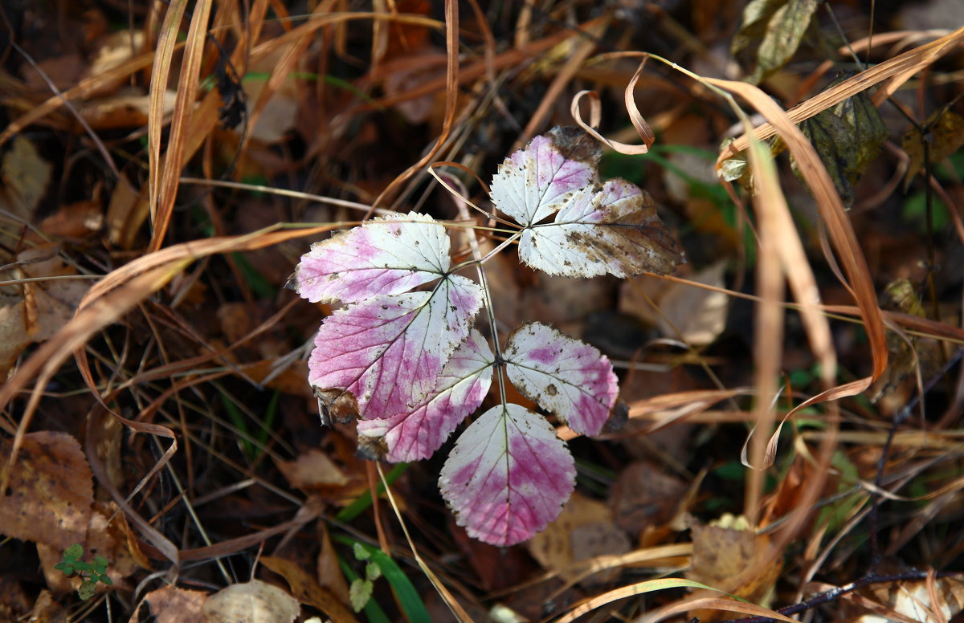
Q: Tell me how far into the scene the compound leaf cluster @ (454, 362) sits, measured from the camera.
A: about 0.27 metres
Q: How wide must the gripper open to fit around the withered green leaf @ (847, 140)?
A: about 0.04 metres
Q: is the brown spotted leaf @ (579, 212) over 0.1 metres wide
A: no
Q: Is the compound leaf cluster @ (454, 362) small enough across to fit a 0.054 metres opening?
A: no
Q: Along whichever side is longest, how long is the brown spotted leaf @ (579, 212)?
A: about 0.07 metres
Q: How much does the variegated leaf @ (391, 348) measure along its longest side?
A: about 0.06 metres
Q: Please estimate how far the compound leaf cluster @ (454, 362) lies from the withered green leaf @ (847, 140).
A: about 0.17 metres
